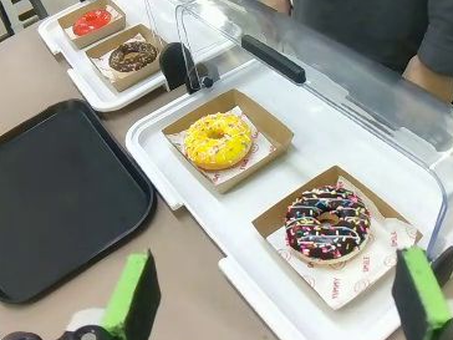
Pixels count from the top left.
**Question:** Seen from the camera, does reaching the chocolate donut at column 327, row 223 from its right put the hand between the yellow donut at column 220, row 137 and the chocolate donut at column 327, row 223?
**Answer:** No.

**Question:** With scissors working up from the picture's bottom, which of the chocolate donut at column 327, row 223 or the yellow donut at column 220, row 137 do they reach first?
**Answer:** The chocolate donut.

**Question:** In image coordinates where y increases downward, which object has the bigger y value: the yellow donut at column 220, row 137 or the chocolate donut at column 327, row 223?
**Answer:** The chocolate donut.

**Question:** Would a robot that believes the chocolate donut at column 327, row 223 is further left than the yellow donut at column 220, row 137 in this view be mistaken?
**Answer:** Yes.

